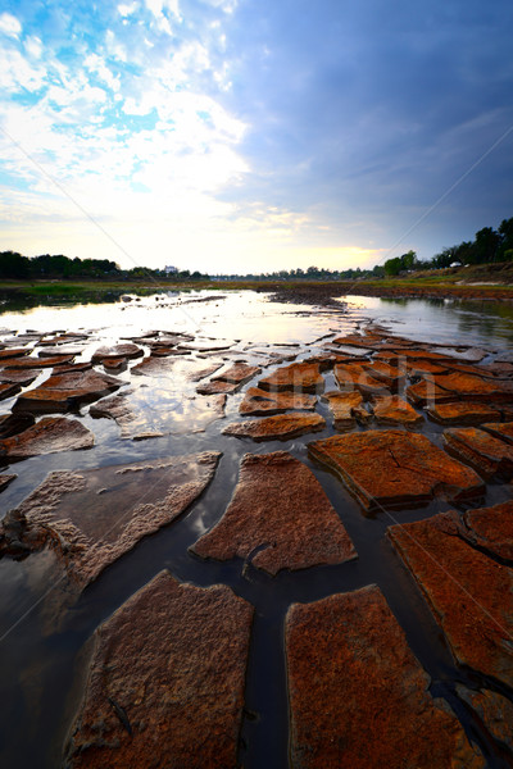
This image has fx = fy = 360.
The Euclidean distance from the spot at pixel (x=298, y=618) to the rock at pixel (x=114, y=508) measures 58.3 cm.
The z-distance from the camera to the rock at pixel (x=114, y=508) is 103.4 cm.
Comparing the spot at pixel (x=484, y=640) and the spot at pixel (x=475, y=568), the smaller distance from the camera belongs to the spot at pixel (x=484, y=640).
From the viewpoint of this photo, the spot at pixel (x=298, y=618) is 74.4 cm away.
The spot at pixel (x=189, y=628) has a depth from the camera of 73.4 cm.
